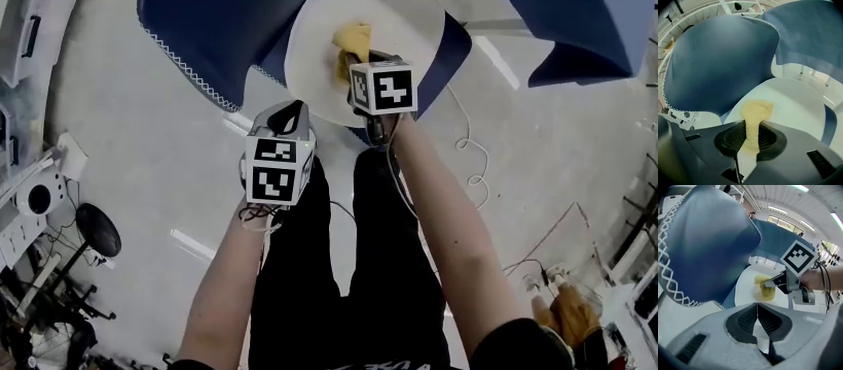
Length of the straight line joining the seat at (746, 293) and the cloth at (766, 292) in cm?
9.6 centimetres
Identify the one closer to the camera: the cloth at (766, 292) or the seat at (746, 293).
the cloth
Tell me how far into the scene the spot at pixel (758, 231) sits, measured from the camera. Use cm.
29.0 centimetres
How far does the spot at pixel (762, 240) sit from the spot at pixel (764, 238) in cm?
2.7 centimetres
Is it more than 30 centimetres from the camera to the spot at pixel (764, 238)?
yes
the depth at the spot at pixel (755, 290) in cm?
27.5 centimetres
